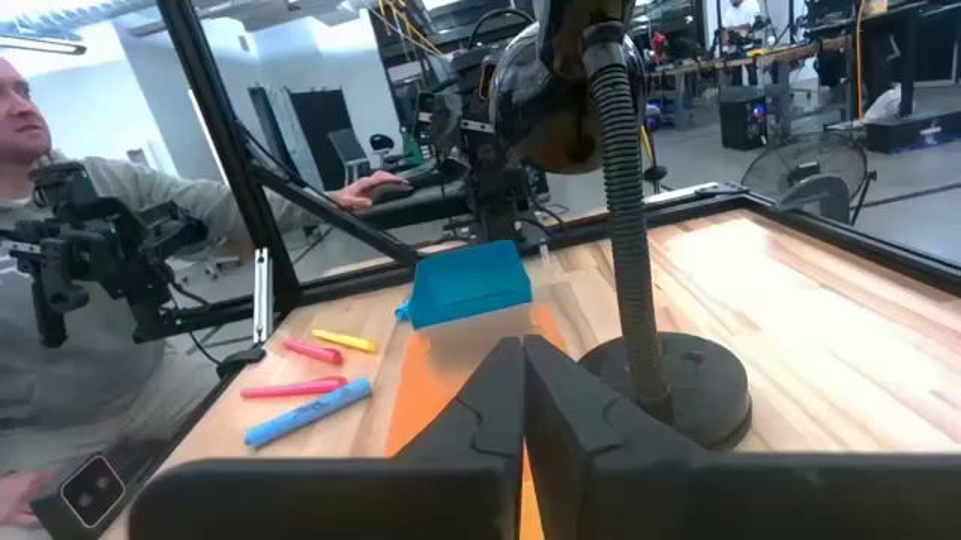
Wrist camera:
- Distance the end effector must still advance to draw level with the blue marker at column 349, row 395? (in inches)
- approximately 12.0 in
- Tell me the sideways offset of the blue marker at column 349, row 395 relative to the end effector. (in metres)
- left 0.135 m
